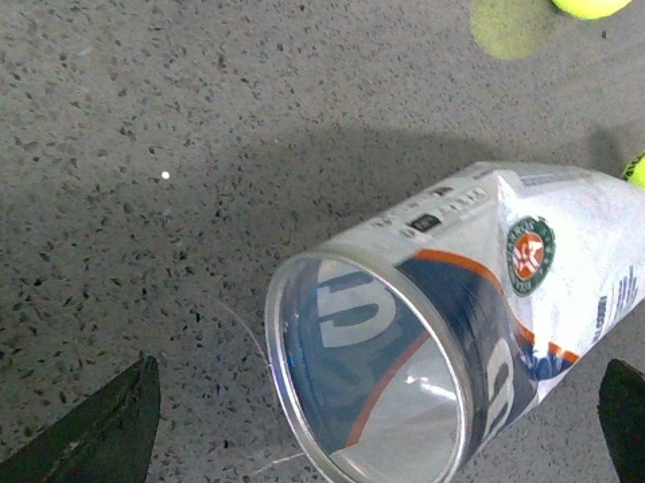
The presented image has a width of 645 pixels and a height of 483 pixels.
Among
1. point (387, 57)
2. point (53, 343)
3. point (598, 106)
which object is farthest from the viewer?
point (598, 106)

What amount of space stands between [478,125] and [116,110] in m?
0.204

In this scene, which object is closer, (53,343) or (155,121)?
(53,343)

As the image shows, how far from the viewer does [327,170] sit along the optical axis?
8.43 inches

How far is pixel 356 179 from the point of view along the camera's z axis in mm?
224

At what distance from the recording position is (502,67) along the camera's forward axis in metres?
0.335

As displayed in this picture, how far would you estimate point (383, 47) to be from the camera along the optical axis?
257 millimetres

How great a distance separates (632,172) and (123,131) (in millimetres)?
370

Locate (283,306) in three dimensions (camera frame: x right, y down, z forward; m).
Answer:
(-0.012, 0.020, 0.166)

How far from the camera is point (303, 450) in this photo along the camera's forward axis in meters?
0.167

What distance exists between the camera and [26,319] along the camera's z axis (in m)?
0.133

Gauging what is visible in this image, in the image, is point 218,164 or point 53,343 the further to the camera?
point 218,164

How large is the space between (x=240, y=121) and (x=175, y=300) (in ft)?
0.226

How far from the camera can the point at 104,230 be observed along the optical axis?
0.151 meters

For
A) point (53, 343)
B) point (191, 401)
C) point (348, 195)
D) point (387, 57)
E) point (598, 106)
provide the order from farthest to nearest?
point (598, 106) → point (387, 57) → point (348, 195) → point (191, 401) → point (53, 343)

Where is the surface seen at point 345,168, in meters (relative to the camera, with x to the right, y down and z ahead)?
(0.009, -0.029, 0.221)

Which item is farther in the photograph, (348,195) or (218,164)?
(348,195)

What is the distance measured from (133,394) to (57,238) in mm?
72

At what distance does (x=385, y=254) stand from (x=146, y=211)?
0.074 metres

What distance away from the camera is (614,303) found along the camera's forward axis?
21.2 cm

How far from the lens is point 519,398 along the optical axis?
0.158 m

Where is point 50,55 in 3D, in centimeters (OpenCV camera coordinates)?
(-7.6, -5.2, 15.2)
